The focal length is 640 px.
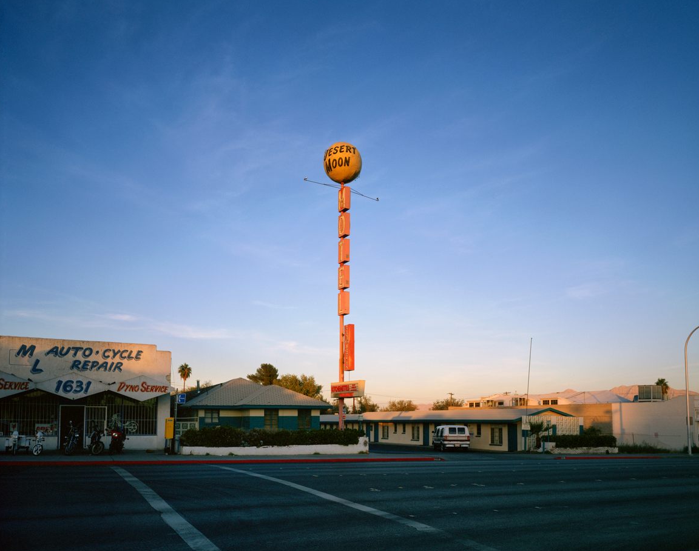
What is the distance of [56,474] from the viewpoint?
1859cm

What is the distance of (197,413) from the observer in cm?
4282

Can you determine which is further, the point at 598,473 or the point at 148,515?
the point at 598,473

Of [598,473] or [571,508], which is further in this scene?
[598,473]

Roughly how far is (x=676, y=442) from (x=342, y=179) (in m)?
35.2

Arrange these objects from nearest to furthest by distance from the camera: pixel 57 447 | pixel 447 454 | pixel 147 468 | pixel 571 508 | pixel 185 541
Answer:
pixel 185 541
pixel 571 508
pixel 147 468
pixel 57 447
pixel 447 454

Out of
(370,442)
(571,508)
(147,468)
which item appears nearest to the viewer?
(571,508)

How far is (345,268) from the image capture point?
37249 mm

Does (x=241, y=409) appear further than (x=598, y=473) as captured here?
Yes

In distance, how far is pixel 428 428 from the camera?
56.7m

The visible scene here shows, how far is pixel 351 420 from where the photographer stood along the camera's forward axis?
240 ft

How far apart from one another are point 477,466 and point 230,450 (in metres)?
11.9

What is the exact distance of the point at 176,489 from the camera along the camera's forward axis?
15081mm

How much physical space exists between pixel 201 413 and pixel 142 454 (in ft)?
45.9

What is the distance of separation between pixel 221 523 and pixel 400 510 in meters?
3.61

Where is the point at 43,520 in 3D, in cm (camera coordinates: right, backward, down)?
(-509, -1066, 409)

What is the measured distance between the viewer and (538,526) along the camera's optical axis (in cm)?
1109

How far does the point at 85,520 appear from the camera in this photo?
10.7 m

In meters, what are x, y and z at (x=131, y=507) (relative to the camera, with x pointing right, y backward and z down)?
(-4.14, -12.16, 4.42)

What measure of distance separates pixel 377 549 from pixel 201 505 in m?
4.92

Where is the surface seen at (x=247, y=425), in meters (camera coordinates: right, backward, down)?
(-6.79, -42.66, 10.02)

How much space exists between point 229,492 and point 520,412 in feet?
124

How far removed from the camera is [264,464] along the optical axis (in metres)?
26.1
